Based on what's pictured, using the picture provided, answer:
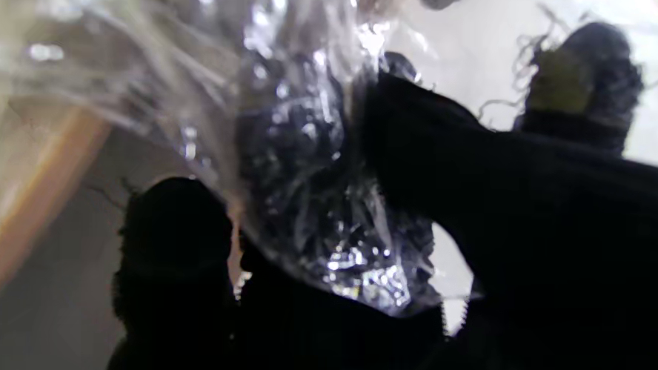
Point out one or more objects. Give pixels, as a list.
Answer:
- gathered film [305, 149]

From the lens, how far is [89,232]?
0.420m

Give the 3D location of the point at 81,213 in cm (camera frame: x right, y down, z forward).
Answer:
(-24.2, 2.7, 42.2)

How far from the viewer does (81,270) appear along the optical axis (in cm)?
41.0

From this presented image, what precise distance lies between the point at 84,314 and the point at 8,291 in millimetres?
66

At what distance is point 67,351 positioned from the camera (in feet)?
1.285

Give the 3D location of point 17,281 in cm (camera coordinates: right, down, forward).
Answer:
(-28.1, 8.7, 39.5)

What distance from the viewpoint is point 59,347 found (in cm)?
39.1

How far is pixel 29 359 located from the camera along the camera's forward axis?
383 mm

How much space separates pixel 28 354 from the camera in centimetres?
38.4

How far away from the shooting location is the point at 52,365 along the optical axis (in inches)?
15.21

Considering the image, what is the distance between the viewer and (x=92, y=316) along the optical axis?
40.4cm

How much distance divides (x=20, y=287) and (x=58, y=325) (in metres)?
0.049
